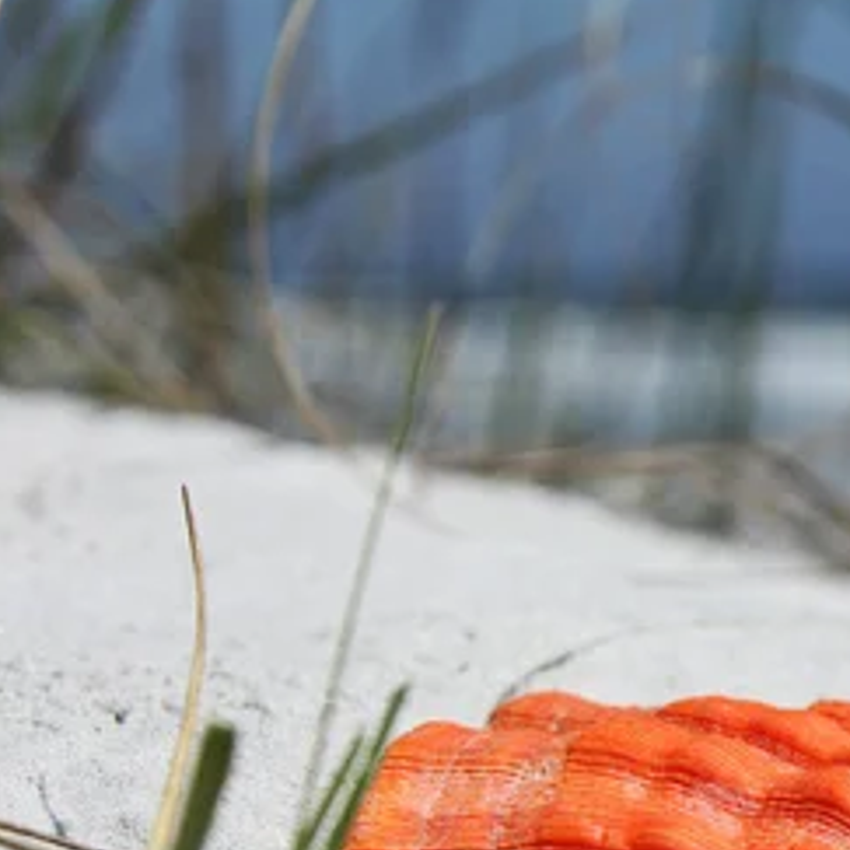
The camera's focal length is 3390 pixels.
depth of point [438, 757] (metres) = 0.293
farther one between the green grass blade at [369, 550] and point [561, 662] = point [561, 662]
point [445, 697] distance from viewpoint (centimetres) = 31.7
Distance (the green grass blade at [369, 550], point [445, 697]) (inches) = 2.3
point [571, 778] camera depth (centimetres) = 28.6
